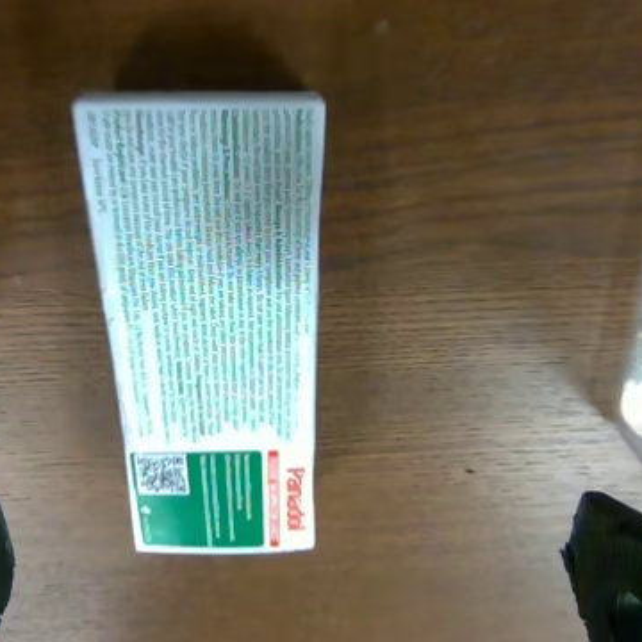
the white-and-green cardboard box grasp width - 50mm.
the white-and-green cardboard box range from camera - 136mm.
